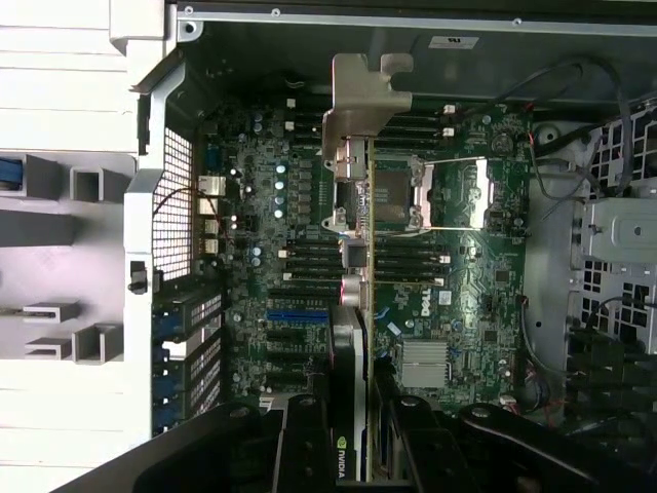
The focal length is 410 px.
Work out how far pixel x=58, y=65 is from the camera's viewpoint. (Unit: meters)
0.396 m

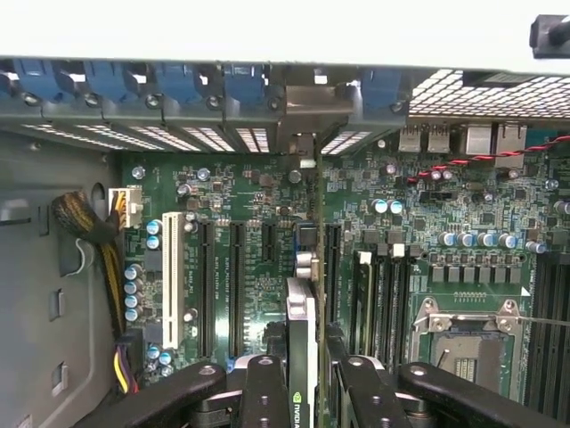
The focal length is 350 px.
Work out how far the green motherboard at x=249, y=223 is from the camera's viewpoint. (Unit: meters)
0.229 m

